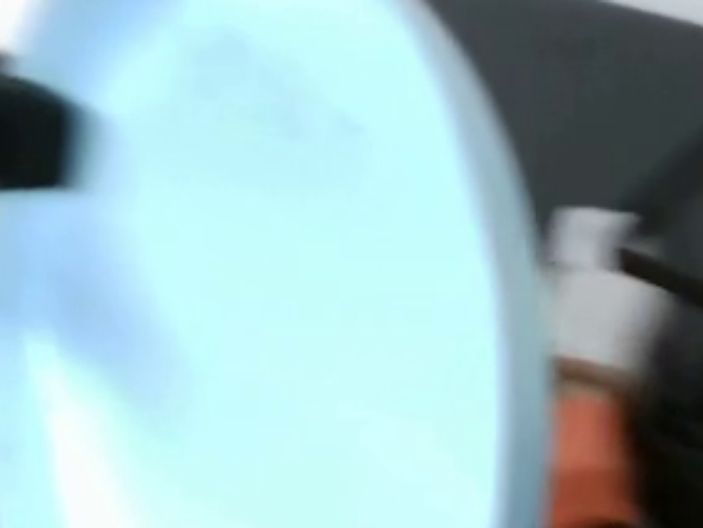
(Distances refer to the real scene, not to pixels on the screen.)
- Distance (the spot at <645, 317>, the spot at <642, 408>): 5 cm
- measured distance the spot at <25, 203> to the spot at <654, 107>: 45 cm
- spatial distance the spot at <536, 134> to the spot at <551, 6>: 12 cm
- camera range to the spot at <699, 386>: 59 cm
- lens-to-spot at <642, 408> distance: 58 cm
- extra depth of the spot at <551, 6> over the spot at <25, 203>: 47 cm
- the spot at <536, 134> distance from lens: 77 cm
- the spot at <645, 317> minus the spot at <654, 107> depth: -14 cm
